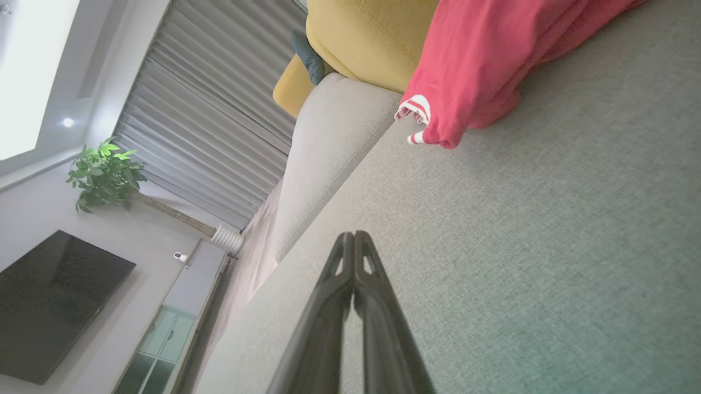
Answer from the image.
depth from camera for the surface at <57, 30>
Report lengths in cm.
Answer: Seen from the camera, the surface at <57, 30> lies at a depth of 209.7 cm.
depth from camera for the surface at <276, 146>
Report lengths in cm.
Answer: Seen from the camera, the surface at <276, 146> lies at a depth of 382.8 cm.
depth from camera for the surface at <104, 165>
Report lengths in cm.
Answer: Seen from the camera, the surface at <104, 165> lies at a depth of 278.6 cm.
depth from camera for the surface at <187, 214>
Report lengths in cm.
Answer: Seen from the camera, the surface at <187, 214> lies at a depth of 367.5 cm.
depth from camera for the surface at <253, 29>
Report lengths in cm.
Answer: Seen from the camera, the surface at <253, 29> lies at a depth of 315.4 cm.
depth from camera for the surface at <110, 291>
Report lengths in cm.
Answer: Seen from the camera, the surface at <110, 291> lies at a depth of 227.1 cm.
